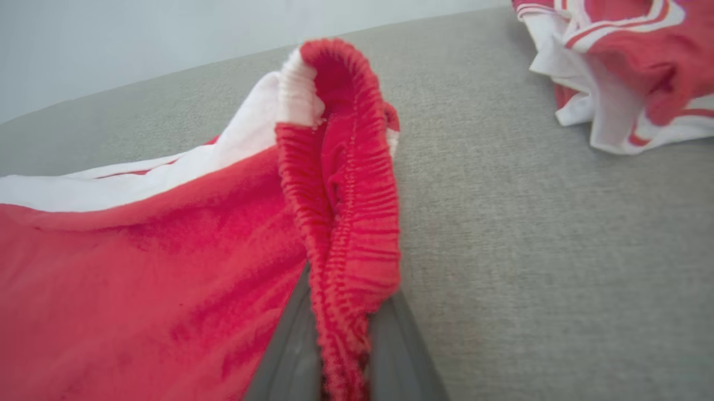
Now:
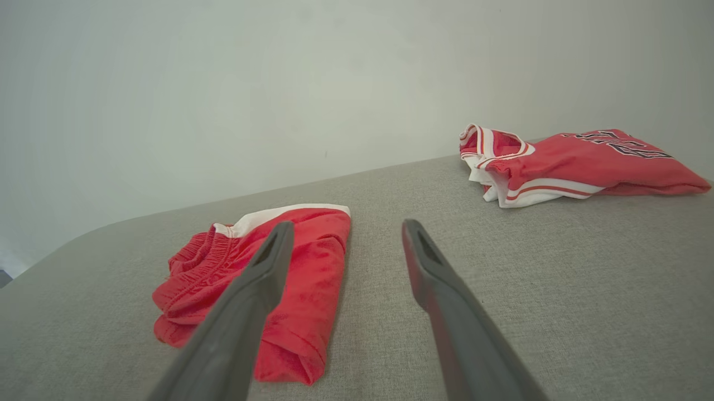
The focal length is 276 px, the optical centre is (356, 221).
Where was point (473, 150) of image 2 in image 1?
[545, 1]
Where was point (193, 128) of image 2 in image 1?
out of view
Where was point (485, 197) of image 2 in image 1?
[561, 116]
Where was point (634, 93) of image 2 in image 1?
out of view
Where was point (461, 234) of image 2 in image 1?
[502, 211]
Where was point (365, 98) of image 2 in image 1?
out of view
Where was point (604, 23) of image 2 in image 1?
out of view
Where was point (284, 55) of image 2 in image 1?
out of view
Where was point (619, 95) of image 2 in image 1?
out of view
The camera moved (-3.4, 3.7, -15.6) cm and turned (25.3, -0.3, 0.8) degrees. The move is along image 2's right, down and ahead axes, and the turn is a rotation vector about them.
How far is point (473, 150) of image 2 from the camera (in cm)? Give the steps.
In image 1: (545, 1)
Lens distortion: too large to triangulate
Estimated depth: about 39.3 cm
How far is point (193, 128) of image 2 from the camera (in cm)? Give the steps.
In image 1: out of view, so can't triangulate
Estimated depth: about 65.1 cm
